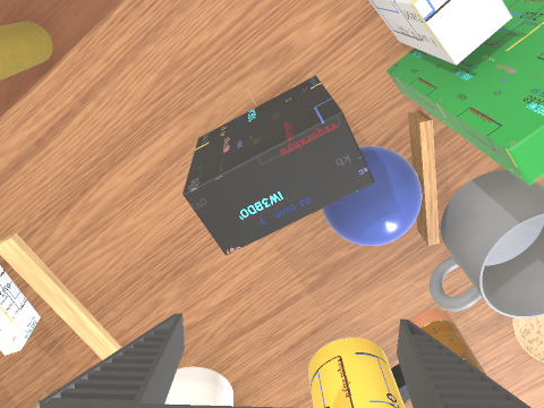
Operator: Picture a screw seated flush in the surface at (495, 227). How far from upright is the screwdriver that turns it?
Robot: 90°
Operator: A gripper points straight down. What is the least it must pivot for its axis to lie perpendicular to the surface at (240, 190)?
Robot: 0°
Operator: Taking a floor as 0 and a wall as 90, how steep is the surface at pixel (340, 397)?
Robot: 90°
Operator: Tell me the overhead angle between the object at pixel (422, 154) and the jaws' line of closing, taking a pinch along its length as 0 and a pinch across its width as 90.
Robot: 78°
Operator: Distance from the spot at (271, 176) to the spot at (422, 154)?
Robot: 5.0 inches
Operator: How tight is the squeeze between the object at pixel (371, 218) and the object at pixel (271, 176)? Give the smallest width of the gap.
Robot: 0.2 inches
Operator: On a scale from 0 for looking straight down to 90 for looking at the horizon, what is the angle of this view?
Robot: 27°
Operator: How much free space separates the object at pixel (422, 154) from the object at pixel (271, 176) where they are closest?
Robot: 1.9 inches
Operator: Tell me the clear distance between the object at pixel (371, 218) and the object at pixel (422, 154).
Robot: 0.3 inches
